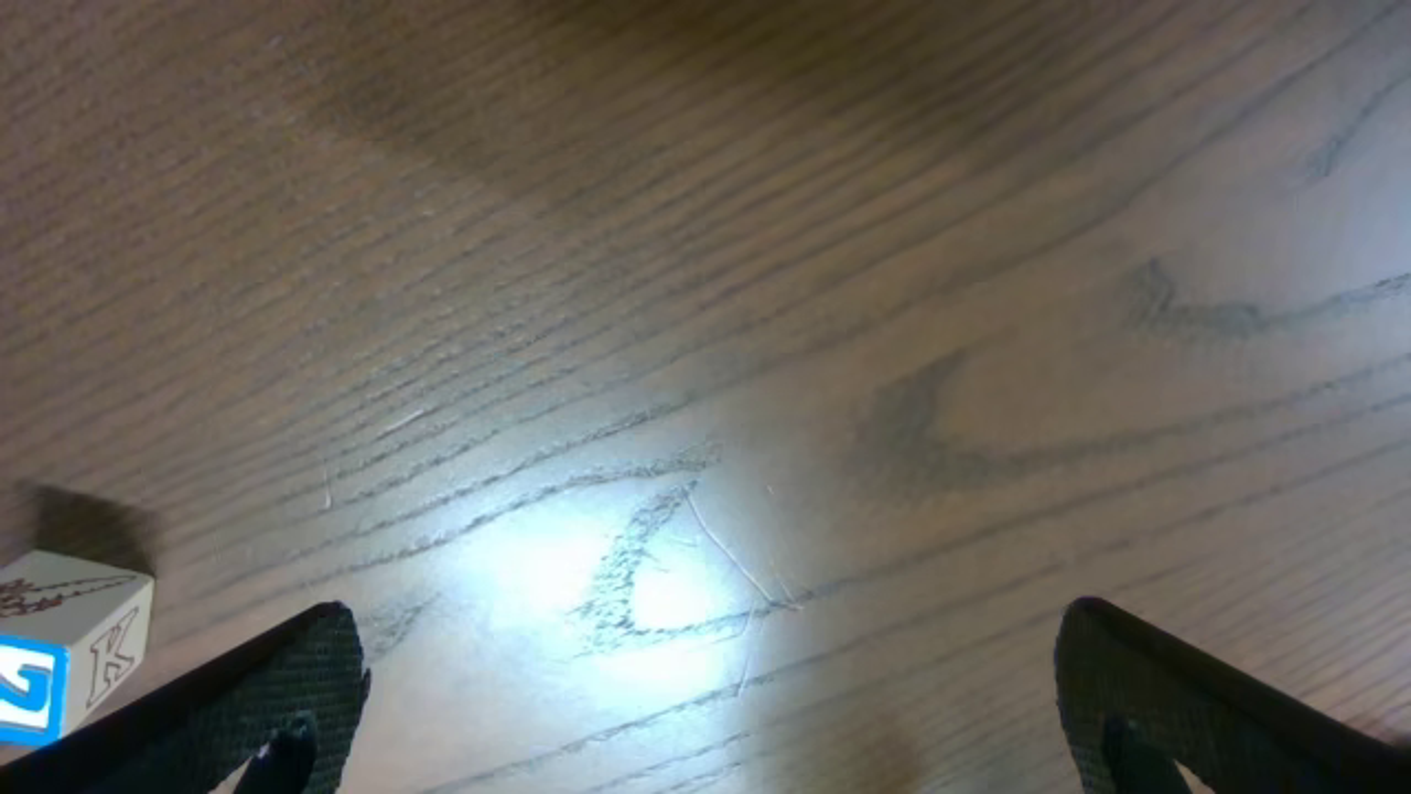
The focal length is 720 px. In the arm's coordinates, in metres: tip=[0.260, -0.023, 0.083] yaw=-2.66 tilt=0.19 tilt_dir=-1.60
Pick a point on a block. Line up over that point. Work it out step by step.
Block: pixel (76, 603)
Spot straight below the gripper: (666, 432)
Error right in the picture: about -0.142 m
Error up in the picture: about -0.035 m
Picture right, in the arm's axes = (cos(yaw), sin(yaw)) = (cos(-2.66), sin(-2.66)) = (-0.886, -0.463)
Picture up, in the arm's axes = (-sin(yaw), cos(yaw)) = (0.463, -0.886)
Move = error right * picture right + error up * picture up = -0.142 * (-0.886, -0.463) + (-0.035) * (0.463, -0.886) = (0.110, 0.097) m
Goal = tip + move = (0.260, -0.023) + (0.110, 0.097) = (0.370, 0.074) m
Length of the move = sqrt(0.110^2 + 0.097^2) = 0.147 m
Already lined up (within 0.02 m)? 0.147 >= 0.02, so no
